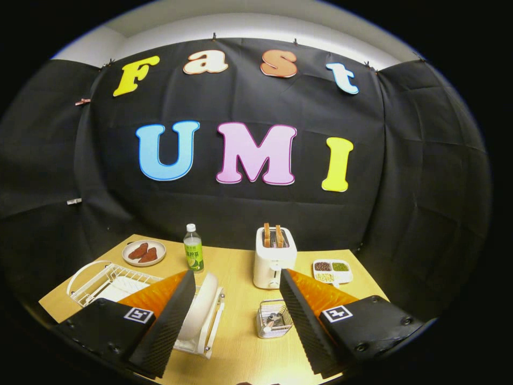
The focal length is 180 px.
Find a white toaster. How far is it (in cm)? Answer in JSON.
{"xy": [273, 263], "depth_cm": 45.9}
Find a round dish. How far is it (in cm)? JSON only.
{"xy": [144, 252], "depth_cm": 64.3}
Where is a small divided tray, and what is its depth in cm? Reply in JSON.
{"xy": [332, 271], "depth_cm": 54.9}
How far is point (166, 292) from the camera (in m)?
0.098
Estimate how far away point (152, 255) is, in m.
0.637
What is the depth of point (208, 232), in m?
0.839
